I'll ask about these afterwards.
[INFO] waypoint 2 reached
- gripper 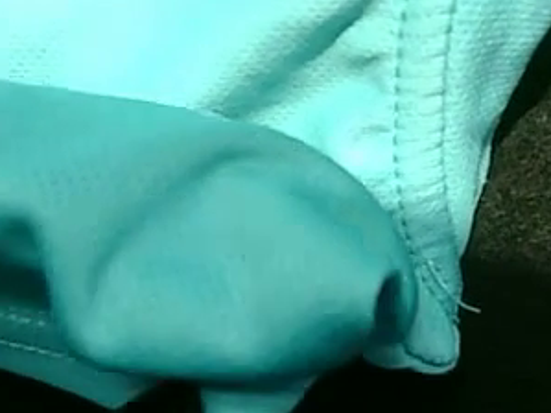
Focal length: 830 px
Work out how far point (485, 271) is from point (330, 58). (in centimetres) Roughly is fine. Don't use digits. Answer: Six centimetres
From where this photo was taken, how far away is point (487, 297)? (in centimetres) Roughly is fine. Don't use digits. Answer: Seventeen centimetres
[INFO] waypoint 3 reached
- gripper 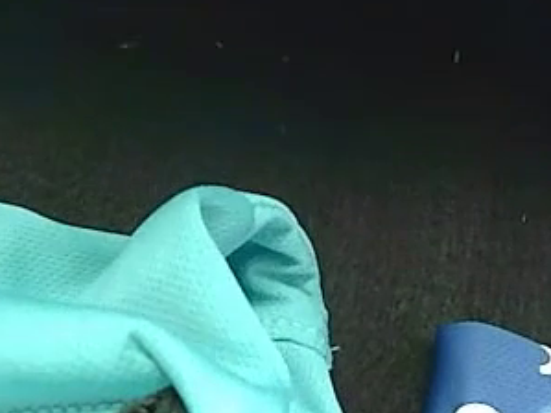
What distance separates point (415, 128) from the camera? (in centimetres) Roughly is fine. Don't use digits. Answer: Twenty-two centimetres
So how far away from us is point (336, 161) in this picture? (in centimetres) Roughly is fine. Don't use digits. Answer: Twenty-two centimetres
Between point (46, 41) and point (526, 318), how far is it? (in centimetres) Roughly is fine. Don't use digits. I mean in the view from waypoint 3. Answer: Fourteen centimetres
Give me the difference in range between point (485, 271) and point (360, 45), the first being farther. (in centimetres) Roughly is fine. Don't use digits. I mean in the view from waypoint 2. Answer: Three centimetres
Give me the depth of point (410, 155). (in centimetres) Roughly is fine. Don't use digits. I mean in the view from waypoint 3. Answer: Twenty-two centimetres
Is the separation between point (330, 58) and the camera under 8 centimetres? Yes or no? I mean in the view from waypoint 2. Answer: No
